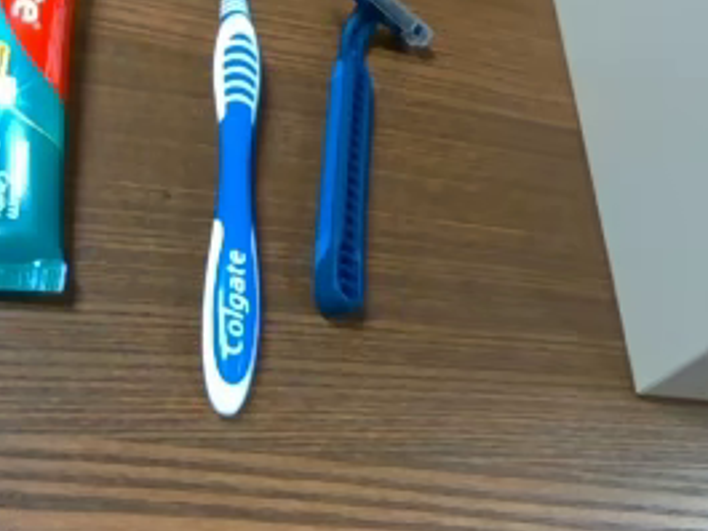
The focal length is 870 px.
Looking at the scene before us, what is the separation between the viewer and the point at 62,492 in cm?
18.7

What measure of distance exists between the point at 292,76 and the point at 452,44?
6.3 centimetres

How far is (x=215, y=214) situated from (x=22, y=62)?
5.9 centimetres

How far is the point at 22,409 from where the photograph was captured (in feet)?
0.630

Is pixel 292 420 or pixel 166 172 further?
pixel 166 172

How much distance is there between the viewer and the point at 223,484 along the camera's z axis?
198mm

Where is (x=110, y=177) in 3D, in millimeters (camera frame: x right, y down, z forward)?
(-62, -23, 226)

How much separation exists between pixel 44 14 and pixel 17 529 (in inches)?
4.87

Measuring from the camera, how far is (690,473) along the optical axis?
0.239 m

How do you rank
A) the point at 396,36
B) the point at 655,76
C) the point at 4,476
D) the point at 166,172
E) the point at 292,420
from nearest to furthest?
the point at 4,476 → the point at 292,420 → the point at 166,172 → the point at 655,76 → the point at 396,36

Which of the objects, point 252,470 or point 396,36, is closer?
point 252,470

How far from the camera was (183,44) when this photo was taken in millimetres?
254

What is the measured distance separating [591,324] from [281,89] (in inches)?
4.54

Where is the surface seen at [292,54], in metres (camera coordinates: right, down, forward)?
(-0.019, -0.065, 0.267)

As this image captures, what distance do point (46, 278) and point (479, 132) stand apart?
141mm

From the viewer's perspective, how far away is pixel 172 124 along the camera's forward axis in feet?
0.785

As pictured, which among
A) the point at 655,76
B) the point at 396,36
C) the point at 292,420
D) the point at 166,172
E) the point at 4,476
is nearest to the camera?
the point at 4,476

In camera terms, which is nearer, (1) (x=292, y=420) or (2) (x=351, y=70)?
(1) (x=292, y=420)

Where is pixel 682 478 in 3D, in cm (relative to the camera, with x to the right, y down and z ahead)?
(9.1, 5.9, 23.8)

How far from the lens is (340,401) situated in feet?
0.710

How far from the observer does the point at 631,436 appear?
9.41 inches

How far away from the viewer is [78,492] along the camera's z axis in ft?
0.616

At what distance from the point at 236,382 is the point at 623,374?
0.375 ft
